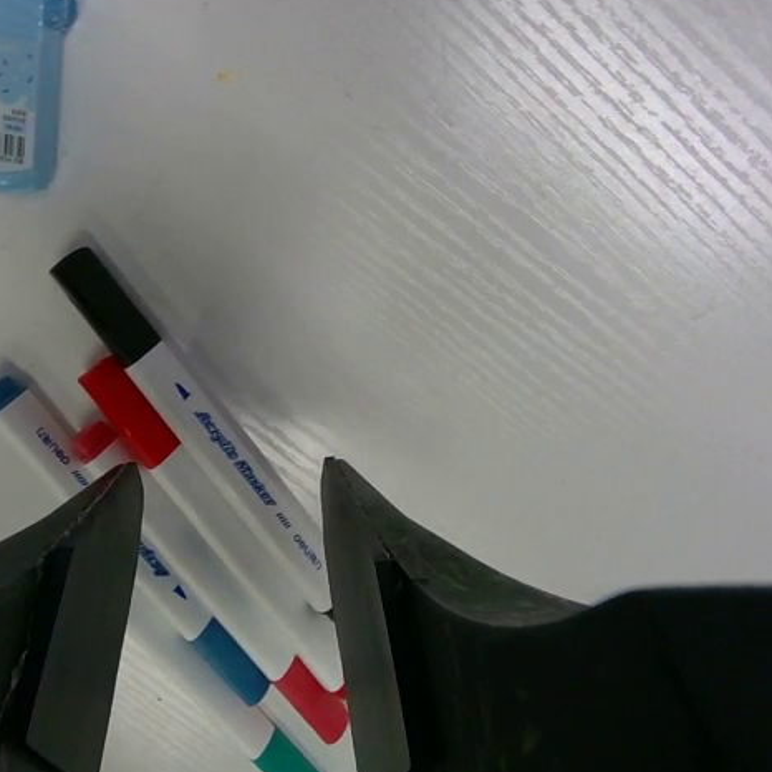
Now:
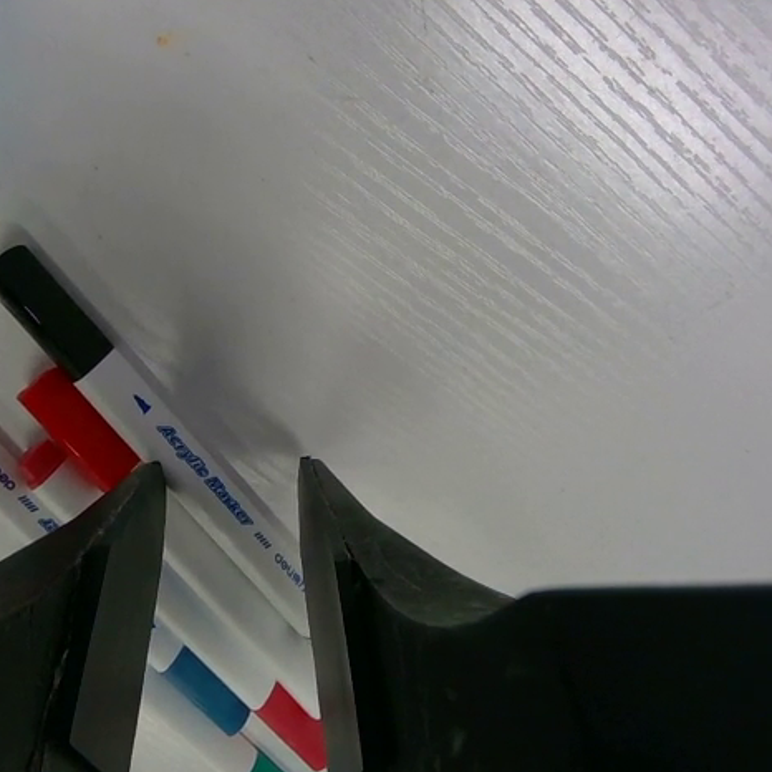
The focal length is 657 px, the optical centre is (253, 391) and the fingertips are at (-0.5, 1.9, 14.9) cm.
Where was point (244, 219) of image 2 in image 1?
[283, 229]
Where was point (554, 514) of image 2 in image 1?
[555, 505]
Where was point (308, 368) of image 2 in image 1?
[334, 363]
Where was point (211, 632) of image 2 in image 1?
[238, 604]
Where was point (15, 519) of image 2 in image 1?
[68, 490]
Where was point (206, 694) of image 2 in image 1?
[231, 665]
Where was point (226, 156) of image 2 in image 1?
[270, 175]
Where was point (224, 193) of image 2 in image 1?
[266, 206]
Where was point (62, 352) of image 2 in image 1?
[116, 342]
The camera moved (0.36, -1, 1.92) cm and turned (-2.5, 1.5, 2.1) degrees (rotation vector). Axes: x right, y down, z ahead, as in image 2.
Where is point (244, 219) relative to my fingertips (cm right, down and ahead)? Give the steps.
In image 1: (283, 229)
Lens distortion: small
With the camera's turn undone = (283, 229) rotated by (2.5, -1.5, -2.1) degrees = (259, 198)
Disparity in y = 198 - 219 = -21 px
Pixels from centre = 198 - 391 = -193 px
Depth = (focal length * move down - pixels from centre * move ahead) / disparity = (657 * (-1) - (-193) * 1.92) / (-21) = (-657 - (-370.56)) / (-21) = -286.44 / (-21) = 13.6 cm
Right of the camera = (x - centre x) * depth / focal length = (244 - 253) * 13.6 / 657 = -0.2 cm
Down from the camera = (y - centre y) * depth / focal length = (219 - 391) * 13.6 / 657 = -3.6 cm
Offset = (right, down, depth) - fingertips = (-0.2, -3.6, 13.6) - (-0.5, 1.9, 14.9) = (0.3, -5.5, -1.3) cm
Would closing now pinch that exact spot? no
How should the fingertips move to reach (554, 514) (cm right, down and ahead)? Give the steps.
In image 1: (555, 505)
Lens distortion: small
With the camera's turn undone = (555, 505) rotated by (2.5, -1.5, -2.1) degrees = (536, 464)
Disparity in y = 464 - 514 = -50 px
Pixels from centre = 464 - 391 = 73 px
Depth = (focal length * move down - pixels from centre * move ahead) / disparity = (657 * (-1) - 73 * 1.92) / (-50) = (-657 - 140.16) / (-50) = -797.16 / (-50) = 15.9 cm
Right of the camera = (x - centre x) * depth / focal length = (554 - 253) * 15.9 / 657 = 7.3 cm
Down from the camera = (y - centre y) * depth / focal length = (514 - 391) * 15.9 / 657 = 3.0 cm
Offset = (right, down, depth) - fingertips = (7.3, 3.0, 15.9) - (-0.5, 1.9, 14.9) = (7.8, 1.1, 1.0) cm
Would closing now pinch that exact spot? no
